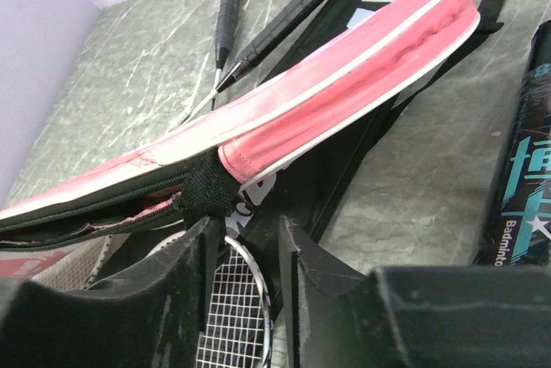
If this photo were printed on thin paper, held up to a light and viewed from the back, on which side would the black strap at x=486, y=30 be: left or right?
left
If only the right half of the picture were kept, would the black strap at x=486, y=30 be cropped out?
no
